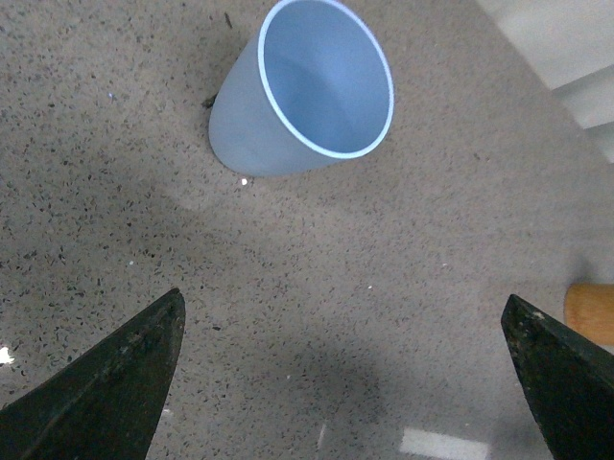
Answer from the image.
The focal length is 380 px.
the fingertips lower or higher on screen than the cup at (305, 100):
lower
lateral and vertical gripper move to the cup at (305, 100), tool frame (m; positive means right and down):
(-0.01, -0.02)
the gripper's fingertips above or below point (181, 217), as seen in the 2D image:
below
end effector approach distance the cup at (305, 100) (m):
0.18
